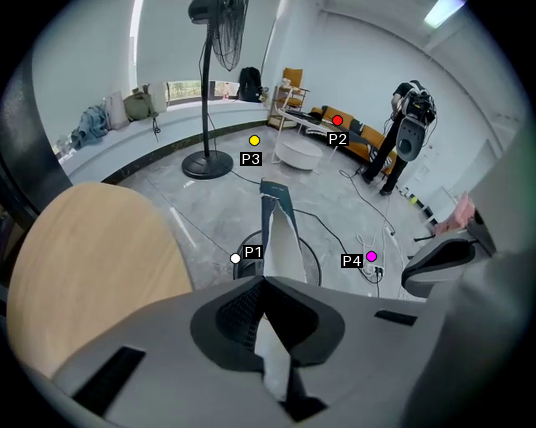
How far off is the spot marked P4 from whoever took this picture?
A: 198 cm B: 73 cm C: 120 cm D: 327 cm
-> B: 73 cm
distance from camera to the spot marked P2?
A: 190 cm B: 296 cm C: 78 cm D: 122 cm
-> A: 190 cm
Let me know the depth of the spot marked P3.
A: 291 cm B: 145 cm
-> B: 145 cm
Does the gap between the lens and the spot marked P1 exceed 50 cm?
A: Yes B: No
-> B: No
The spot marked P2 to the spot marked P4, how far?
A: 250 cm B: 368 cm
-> A: 250 cm
